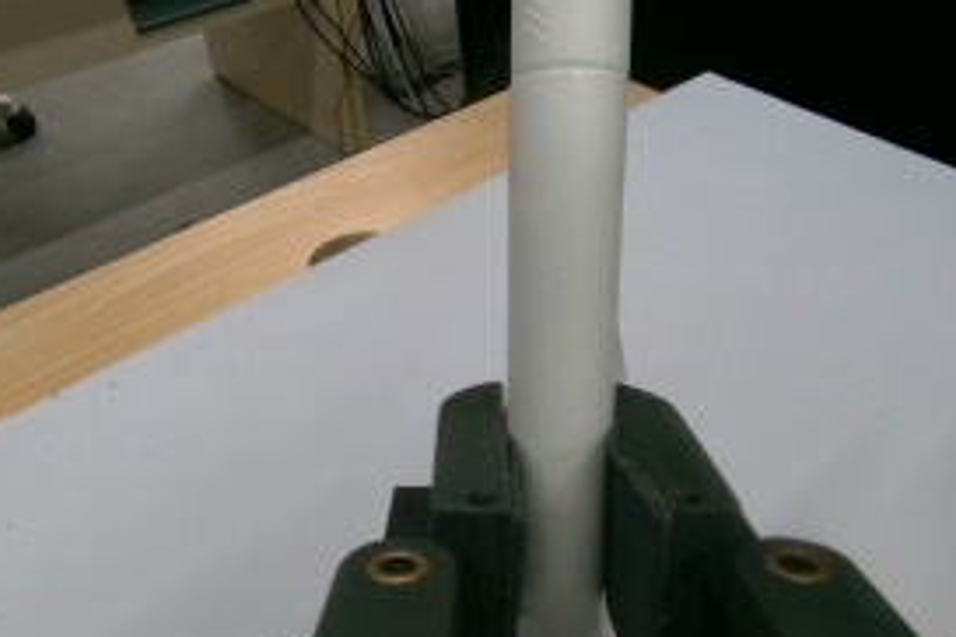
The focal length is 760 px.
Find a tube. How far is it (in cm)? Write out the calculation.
Pixel: (572, 337)
Edges: (506, 404), (611, 407)
Size in pixels = √((611 - 506)² + (407 - 404)²) = 105 px
True size ≈ 1.3 cm
Depth = focal length · true size / size in pixels = 760 · 1.3 / 105 = 9.4 cm
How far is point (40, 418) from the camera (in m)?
0.273
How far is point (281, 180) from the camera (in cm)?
159.8
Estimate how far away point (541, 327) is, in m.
0.088
